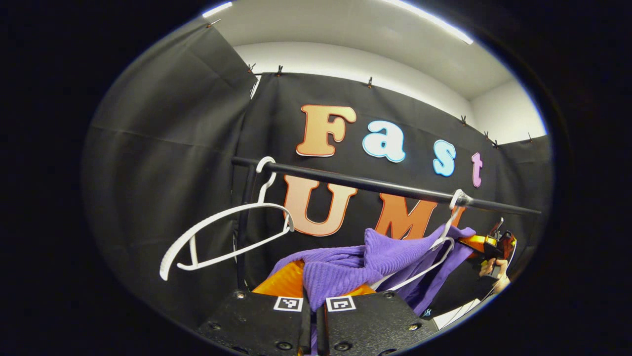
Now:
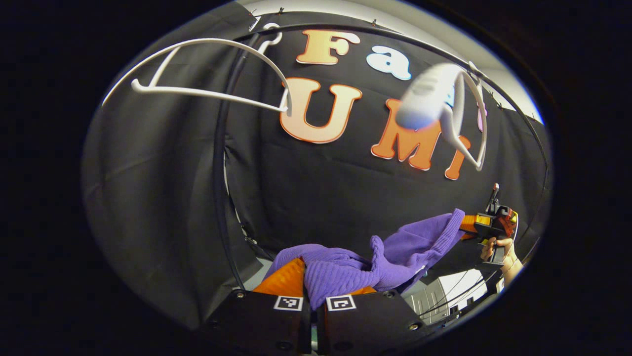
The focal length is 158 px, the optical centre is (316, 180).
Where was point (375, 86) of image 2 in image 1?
[369, 174]
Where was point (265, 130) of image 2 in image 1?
[270, 220]
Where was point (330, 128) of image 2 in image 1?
[329, 223]
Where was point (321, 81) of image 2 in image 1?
[319, 177]
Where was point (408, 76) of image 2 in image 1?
[401, 156]
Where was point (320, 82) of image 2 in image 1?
[319, 179]
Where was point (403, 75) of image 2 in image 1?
[397, 157]
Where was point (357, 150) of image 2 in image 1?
[354, 238]
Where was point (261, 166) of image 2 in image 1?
[267, 249]
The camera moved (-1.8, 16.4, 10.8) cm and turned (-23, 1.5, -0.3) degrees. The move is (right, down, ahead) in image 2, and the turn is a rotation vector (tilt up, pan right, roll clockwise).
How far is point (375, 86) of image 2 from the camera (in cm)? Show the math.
In image 1: (369, 174)
Lens distortion: too large to triangulate
Estimated depth ≈ 52.0 cm
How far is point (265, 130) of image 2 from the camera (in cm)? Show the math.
In image 1: (270, 220)
Lens distortion: too large to triangulate
Estimated depth ≈ 62.9 cm
